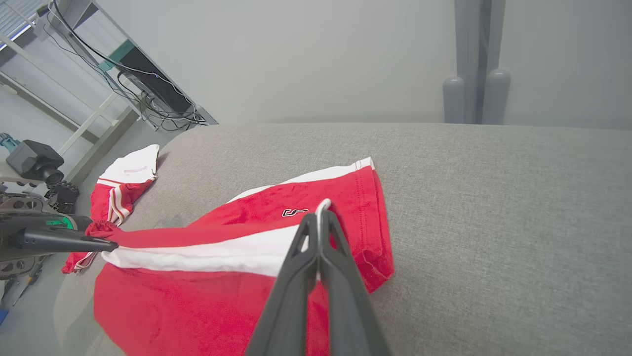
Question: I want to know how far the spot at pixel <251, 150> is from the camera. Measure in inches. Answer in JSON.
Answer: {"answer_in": 16.9}

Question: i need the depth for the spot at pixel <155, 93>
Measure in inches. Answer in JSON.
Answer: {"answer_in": 57.2}

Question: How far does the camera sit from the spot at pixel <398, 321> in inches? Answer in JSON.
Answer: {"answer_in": 7.2}

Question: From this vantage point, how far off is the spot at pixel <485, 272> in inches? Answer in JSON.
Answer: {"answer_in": 7.2}

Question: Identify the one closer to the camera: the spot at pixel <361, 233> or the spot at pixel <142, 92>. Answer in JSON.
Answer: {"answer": "spot at pixel <361, 233>"}

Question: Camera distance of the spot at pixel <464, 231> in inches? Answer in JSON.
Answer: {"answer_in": 8.3}

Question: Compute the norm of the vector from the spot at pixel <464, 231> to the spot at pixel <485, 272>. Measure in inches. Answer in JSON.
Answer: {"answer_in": 1.5}

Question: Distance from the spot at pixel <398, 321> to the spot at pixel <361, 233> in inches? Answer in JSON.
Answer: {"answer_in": 2.9}

